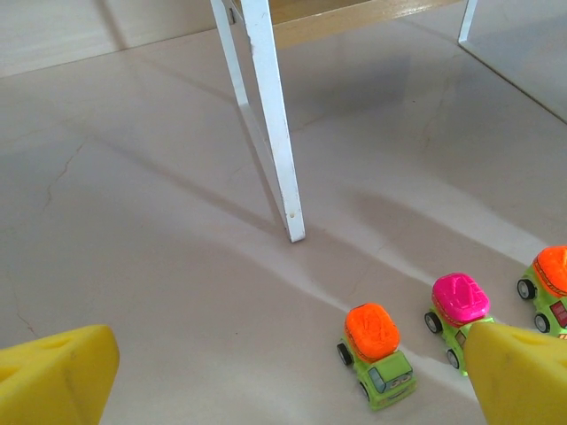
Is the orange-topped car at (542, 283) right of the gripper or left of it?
Right.
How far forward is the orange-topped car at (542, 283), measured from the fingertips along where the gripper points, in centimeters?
10.0 cm.
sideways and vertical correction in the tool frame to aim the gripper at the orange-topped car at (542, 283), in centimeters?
Right by 15.3 cm and down by 5.7 cm.
